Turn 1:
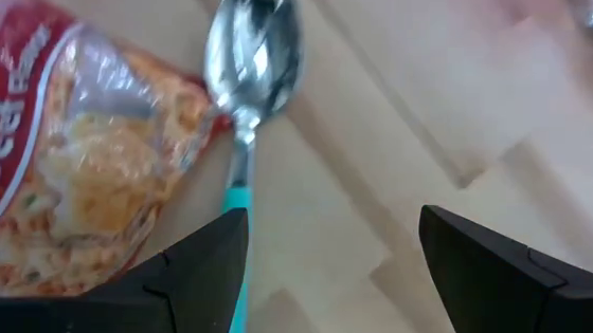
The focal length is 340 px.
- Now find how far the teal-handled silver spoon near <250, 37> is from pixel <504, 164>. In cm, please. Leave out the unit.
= 12.6
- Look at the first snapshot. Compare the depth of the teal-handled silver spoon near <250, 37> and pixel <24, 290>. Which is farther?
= teal-handled silver spoon near <250, 37>
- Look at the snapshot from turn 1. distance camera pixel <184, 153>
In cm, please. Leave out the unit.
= 12.4
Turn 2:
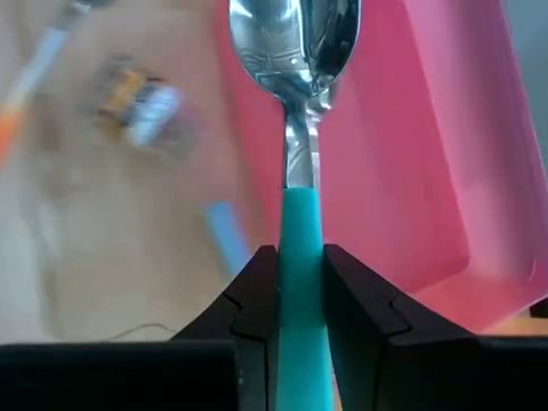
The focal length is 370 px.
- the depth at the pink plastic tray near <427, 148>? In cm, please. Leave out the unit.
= 30.1
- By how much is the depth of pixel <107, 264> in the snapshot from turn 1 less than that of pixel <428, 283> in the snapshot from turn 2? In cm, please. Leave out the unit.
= 18.0
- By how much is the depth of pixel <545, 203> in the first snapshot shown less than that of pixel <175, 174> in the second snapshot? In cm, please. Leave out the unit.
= 6.9
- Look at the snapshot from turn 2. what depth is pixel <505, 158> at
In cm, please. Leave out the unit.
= 29.9
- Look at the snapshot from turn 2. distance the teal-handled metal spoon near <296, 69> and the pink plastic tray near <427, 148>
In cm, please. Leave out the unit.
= 22.7
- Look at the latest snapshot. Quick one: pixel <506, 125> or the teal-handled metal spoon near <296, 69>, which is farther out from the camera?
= pixel <506, 125>
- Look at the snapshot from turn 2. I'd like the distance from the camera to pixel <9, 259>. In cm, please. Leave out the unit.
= 19.1
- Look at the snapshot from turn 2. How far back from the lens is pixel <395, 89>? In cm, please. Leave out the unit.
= 29.4
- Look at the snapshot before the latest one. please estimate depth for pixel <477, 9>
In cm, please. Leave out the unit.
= 16.4
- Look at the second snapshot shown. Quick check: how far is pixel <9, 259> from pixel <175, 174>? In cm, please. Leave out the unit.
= 9.7
